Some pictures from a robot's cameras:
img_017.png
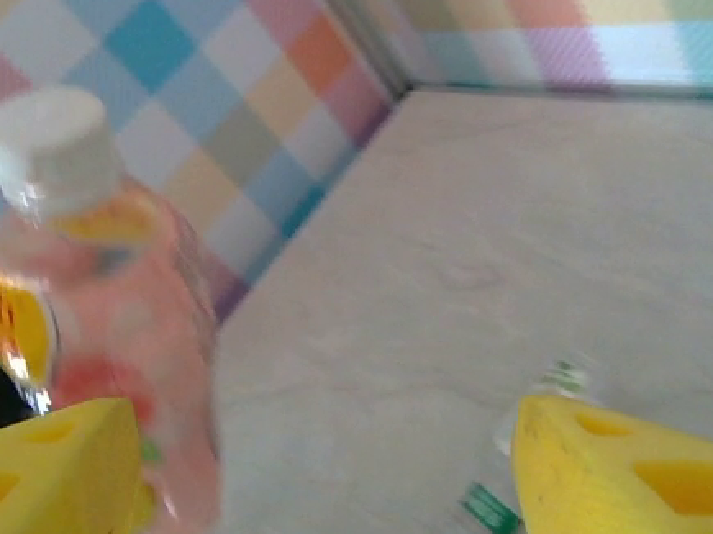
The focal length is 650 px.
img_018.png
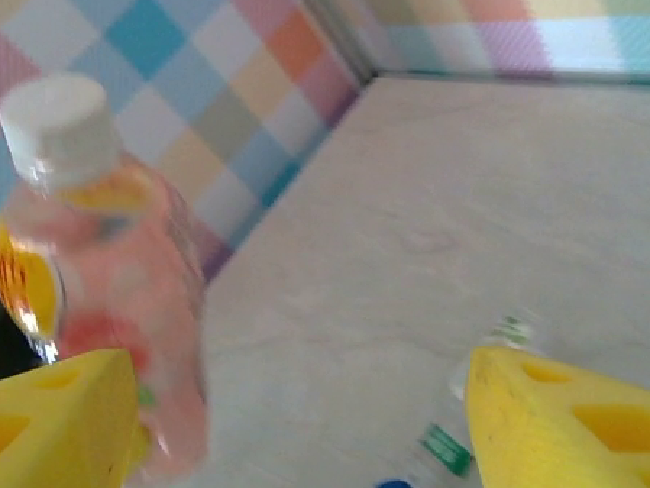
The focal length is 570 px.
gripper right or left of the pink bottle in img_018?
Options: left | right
right
